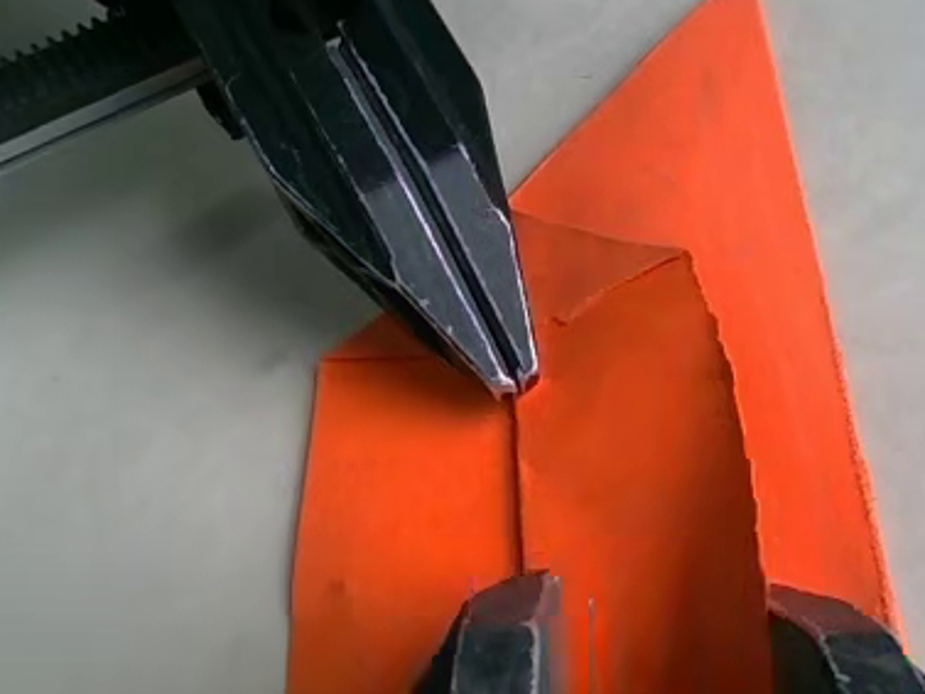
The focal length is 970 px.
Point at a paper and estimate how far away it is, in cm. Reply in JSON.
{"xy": [678, 467], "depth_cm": 11.6}
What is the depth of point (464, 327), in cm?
12.3
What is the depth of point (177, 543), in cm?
13.5
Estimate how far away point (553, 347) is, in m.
0.133
